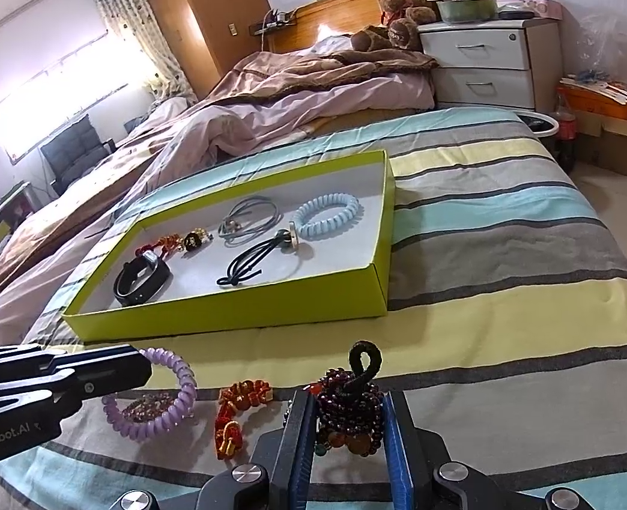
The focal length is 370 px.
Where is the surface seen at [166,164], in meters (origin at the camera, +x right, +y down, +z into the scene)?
(-0.344, -0.218, 0.802)

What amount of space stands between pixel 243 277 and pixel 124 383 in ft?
0.378

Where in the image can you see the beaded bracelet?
(351, 411)

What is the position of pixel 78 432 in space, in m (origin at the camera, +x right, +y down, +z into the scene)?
(-0.169, 0.115, 0.198)

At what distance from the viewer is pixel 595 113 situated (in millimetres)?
953

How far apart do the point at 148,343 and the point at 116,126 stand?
2986 millimetres

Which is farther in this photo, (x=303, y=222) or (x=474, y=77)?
(x=474, y=77)

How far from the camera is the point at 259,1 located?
7.144ft

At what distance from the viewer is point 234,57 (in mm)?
2247

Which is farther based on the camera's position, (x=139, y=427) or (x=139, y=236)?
(x=139, y=236)

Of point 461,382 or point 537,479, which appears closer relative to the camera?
point 537,479

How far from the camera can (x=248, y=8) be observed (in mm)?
2158

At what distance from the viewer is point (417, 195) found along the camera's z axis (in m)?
0.275

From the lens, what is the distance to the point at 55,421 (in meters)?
0.110

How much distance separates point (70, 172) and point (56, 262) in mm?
2084

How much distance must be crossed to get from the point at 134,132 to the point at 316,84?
76.46 inches

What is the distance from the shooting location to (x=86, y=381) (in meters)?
0.143

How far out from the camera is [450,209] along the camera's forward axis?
0.244 meters
